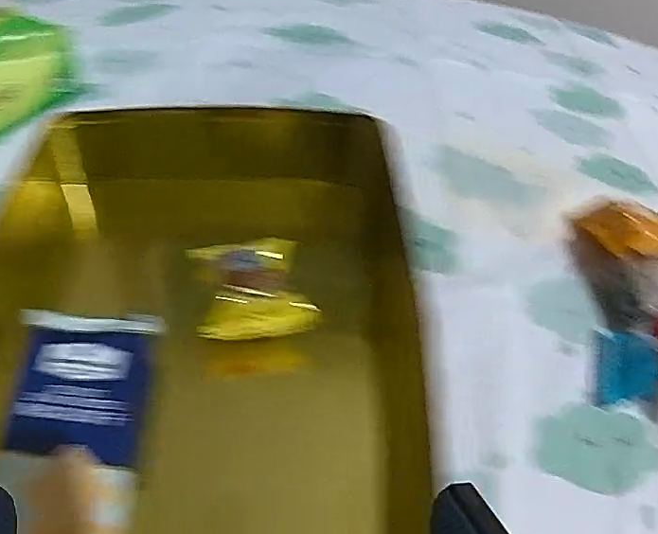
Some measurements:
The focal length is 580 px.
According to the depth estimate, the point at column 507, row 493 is 21.4 centimeters from the camera.
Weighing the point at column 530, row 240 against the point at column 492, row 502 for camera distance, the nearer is the point at column 492, row 502.
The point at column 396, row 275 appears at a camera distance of 25.1 centimeters.
